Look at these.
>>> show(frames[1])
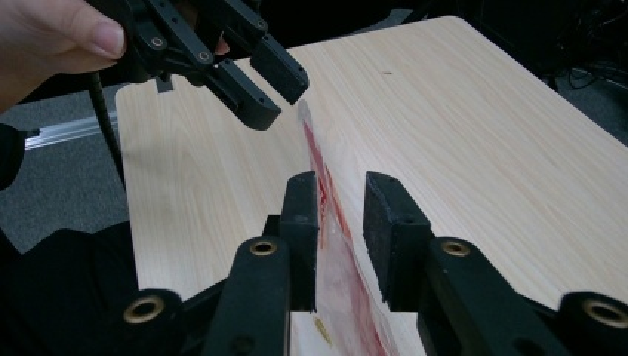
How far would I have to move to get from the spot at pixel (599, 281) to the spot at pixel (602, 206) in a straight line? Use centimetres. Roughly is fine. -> 10 centimeters.
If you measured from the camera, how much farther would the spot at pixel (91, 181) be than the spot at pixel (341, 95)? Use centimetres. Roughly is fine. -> 62 centimeters.
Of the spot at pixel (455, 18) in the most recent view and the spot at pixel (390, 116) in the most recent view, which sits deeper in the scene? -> The spot at pixel (455, 18) in the most recent view.
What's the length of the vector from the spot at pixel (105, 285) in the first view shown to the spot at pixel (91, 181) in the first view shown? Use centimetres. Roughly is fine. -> 89 centimeters.
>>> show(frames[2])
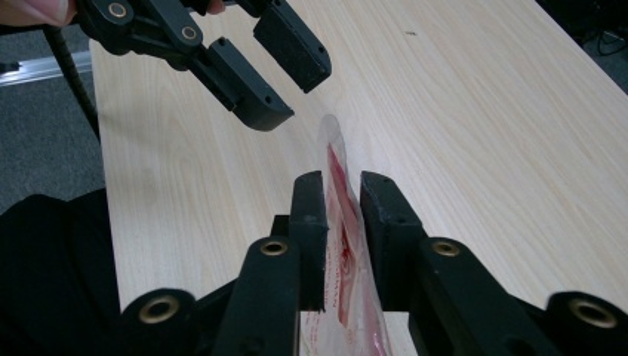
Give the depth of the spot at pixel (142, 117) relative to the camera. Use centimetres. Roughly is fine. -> 33 centimeters.
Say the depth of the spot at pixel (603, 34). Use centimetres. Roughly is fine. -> 138 centimeters.
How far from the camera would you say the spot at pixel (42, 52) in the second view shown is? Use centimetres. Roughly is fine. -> 107 centimeters.
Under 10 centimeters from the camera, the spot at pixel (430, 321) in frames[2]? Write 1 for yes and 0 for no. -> 1
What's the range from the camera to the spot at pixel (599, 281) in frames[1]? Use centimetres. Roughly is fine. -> 31 centimeters.
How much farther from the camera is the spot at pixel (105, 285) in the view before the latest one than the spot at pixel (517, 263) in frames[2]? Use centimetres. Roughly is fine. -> 6 centimeters.
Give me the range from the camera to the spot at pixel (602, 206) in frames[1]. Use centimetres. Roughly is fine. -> 36 centimeters.
